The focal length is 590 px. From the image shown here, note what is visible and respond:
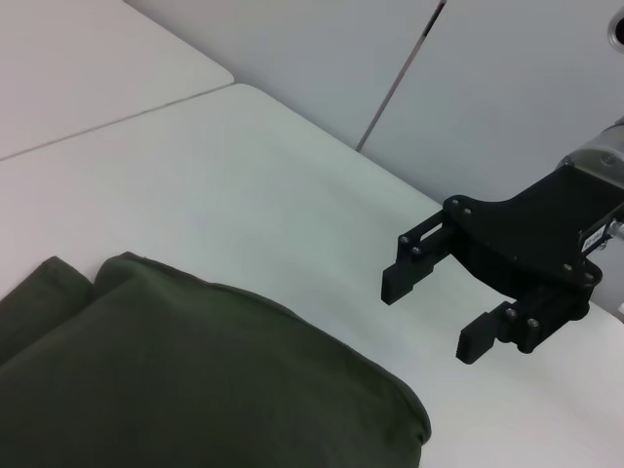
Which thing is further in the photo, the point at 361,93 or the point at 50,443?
the point at 361,93

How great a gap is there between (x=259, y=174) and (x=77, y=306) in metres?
0.278

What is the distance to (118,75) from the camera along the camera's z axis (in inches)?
24.90

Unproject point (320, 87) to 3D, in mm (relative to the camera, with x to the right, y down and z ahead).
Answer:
(19, -193, 761)

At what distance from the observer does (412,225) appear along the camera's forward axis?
669 mm

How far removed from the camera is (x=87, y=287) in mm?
382

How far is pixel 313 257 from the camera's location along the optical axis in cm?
52.9

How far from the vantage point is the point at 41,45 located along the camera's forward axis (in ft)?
1.990

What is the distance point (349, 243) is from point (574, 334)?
10.61 inches

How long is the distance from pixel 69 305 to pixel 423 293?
1.068 feet

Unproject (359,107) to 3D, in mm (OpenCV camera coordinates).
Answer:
(68, -165, 752)

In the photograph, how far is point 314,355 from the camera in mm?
359

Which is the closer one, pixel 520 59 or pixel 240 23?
pixel 520 59

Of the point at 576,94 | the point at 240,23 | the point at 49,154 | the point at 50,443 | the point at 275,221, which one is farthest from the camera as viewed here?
the point at 240,23

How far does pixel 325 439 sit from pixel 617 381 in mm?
418

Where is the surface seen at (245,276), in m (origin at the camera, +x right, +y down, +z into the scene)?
(-0.047, 0.030, 0.465)

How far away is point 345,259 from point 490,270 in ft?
0.801

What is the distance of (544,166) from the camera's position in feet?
2.281

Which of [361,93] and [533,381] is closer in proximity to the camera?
[533,381]

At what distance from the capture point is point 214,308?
0.358m

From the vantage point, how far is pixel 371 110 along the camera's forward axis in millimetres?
747

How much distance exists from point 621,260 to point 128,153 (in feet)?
1.864

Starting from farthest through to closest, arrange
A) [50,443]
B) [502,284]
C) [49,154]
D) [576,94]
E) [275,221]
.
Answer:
[576,94] → [275,221] → [49,154] → [502,284] → [50,443]
